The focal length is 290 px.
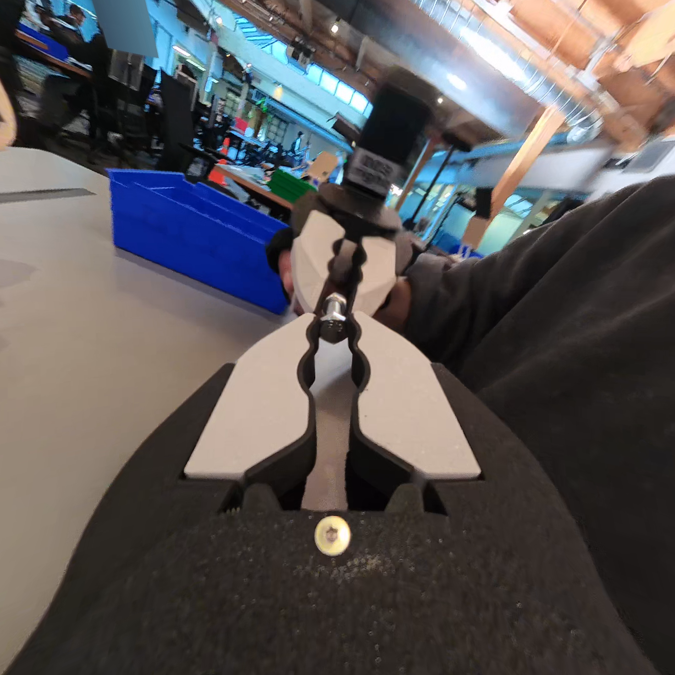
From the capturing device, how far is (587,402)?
25.7 centimetres

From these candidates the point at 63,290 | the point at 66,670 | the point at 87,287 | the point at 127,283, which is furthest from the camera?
the point at 127,283

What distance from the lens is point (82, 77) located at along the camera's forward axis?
2.560 meters

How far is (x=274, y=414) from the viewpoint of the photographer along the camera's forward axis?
0.076 metres

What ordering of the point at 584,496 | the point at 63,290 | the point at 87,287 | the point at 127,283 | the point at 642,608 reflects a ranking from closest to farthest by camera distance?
the point at 642,608 < the point at 584,496 < the point at 63,290 < the point at 87,287 < the point at 127,283

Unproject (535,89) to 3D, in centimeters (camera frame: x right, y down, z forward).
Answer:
(212.7, -265.9, 306.7)

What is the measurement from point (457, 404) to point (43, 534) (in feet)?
0.738

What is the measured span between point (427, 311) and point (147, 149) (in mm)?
4436

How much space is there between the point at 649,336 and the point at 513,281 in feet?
0.555

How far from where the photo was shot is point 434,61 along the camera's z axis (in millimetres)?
3370

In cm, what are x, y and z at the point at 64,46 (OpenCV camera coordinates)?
(-226.8, -242.1, 236.4)

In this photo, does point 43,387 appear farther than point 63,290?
No

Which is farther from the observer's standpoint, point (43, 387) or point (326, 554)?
point (43, 387)

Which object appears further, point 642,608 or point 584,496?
point 584,496

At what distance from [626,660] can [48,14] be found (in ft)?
14.763

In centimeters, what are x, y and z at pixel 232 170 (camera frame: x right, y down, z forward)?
(-60.4, -96.2, 164.5)

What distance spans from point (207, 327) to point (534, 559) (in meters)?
0.380

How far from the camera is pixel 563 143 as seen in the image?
3730 mm

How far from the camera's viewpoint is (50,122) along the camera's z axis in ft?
9.132

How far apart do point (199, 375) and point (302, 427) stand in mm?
260

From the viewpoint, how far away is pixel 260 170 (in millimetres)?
2456

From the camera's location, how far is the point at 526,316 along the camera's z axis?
1.161ft

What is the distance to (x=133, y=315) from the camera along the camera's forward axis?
32.3cm
